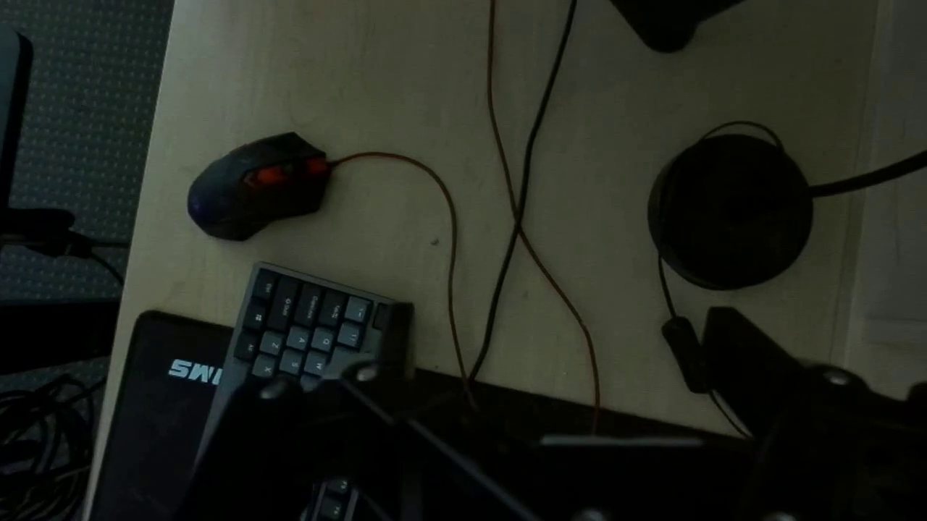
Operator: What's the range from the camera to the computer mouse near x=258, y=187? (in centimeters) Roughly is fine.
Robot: Roughly 41 centimeters
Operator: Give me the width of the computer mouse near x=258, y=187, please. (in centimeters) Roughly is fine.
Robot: Roughly 6 centimeters
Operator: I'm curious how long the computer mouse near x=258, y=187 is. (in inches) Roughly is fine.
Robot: Roughly 5 inches
